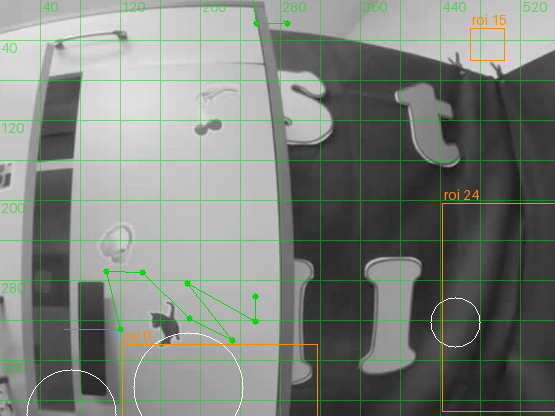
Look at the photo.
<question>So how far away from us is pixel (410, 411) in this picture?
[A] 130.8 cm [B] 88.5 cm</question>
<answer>[B]</answer>
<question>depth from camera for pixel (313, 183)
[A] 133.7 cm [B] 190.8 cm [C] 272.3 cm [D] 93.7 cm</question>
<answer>[D]</answer>
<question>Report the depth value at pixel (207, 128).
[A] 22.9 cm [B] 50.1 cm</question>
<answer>[B]</answer>
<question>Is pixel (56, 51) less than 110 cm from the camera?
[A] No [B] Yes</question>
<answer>[B]</answer>
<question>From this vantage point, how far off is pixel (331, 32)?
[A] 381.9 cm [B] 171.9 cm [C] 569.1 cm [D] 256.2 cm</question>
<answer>[D]</answer>
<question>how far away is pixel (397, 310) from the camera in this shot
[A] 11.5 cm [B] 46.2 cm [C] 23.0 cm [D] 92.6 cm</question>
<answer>[D]</answer>
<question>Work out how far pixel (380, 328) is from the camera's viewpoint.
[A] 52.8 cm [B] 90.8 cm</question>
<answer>[B]</answer>
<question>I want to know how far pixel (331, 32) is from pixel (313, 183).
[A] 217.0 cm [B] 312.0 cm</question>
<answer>[A]</answer>
